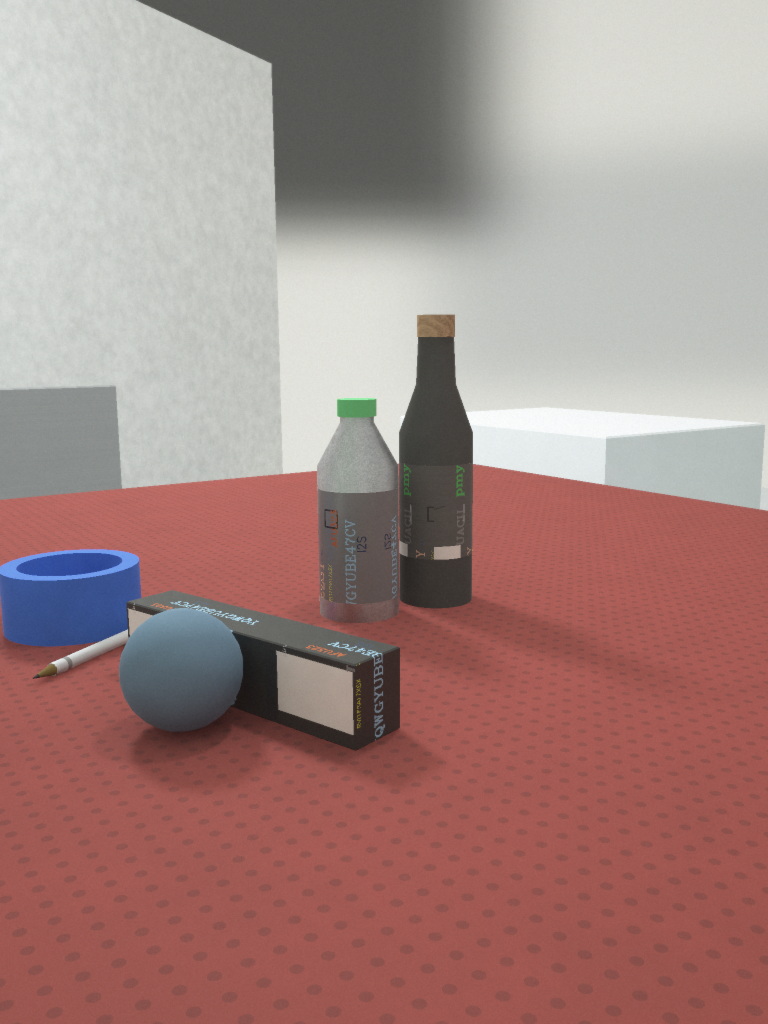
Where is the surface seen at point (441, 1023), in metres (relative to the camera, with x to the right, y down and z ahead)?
(0.018, 0.159, 0.287)

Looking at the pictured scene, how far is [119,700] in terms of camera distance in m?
0.552

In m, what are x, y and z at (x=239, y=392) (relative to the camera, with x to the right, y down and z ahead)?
(-0.860, -0.711, 5.493)

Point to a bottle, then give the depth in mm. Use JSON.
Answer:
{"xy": [435, 477], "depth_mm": 721}

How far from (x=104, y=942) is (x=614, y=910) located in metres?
0.186

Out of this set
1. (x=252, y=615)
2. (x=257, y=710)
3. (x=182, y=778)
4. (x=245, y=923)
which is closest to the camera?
(x=245, y=923)

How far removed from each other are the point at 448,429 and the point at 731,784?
357mm

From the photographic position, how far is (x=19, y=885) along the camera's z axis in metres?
0.362

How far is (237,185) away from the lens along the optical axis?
5330 mm

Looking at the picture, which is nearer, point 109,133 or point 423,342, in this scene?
point 423,342

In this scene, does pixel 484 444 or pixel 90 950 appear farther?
pixel 484 444

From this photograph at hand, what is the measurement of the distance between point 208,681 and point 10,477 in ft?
7.194

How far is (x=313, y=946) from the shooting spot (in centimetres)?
32.4

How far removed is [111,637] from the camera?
25.37 inches

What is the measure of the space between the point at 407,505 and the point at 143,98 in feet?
14.920

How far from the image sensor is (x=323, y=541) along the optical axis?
0.706 meters

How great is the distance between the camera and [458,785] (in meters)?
0.442

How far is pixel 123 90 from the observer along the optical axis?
447.9cm
